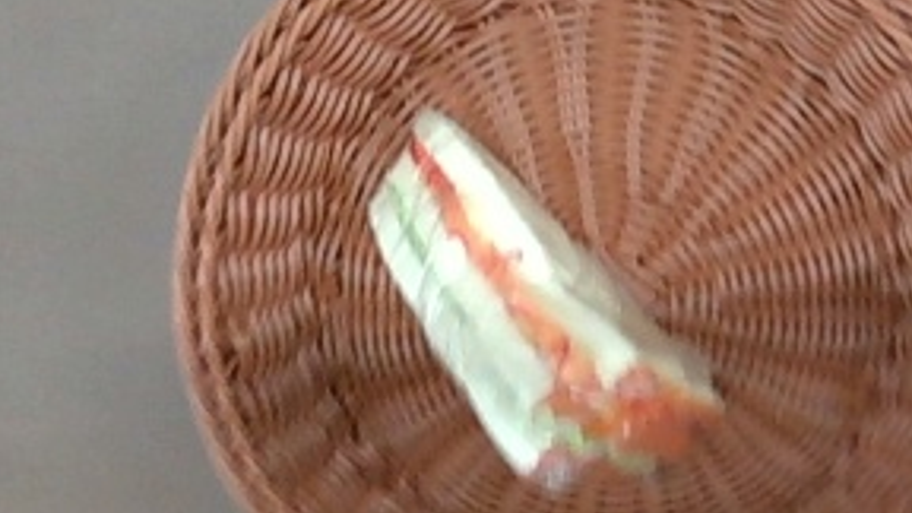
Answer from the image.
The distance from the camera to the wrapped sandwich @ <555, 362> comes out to 356 mm.
